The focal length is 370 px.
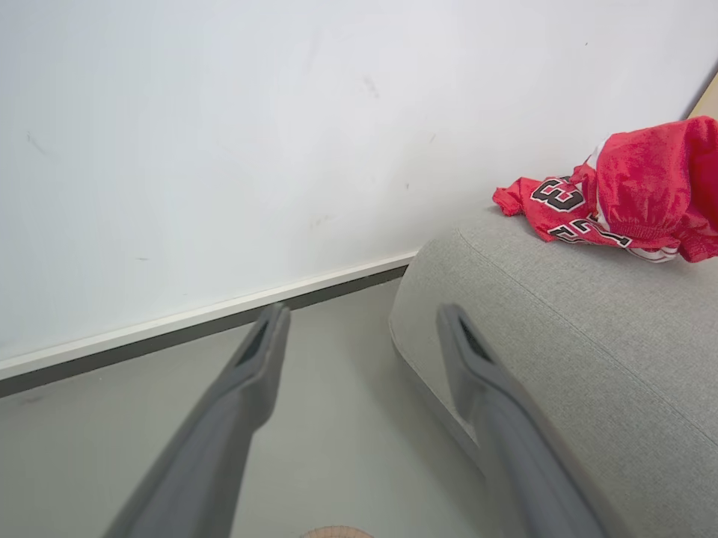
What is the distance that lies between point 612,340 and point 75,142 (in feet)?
2.04

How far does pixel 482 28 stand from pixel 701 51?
3.306ft

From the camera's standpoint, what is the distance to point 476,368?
0.255ft

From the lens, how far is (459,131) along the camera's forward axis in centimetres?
73.6

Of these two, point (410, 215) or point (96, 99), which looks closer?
point (96, 99)

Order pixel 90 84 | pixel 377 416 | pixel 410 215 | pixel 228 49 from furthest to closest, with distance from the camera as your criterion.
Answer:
pixel 410 215, pixel 377 416, pixel 228 49, pixel 90 84

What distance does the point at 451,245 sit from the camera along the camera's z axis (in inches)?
19.90

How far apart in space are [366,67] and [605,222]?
0.39 metres

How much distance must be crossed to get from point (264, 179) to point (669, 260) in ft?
1.84

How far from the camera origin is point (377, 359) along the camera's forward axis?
0.72 m

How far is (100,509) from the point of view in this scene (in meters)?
0.44

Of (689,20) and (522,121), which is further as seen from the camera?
(689,20)

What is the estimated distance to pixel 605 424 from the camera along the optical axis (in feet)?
1.15

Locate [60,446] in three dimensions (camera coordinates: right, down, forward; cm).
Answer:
(-42.2, 25.1, 48.3)

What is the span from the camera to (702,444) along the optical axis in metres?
0.31

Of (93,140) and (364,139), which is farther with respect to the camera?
(364,139)

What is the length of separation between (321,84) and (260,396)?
0.53 m

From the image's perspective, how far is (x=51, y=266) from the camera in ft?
1.52

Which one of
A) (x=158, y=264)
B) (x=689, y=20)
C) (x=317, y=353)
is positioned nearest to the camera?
(x=158, y=264)

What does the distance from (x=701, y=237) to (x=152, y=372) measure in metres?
0.79

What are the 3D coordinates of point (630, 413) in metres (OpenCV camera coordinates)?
(0.263, 0.140, 0.341)

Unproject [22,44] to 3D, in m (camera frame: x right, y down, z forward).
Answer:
(-0.320, -0.215, 0.334)

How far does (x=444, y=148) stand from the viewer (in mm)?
742
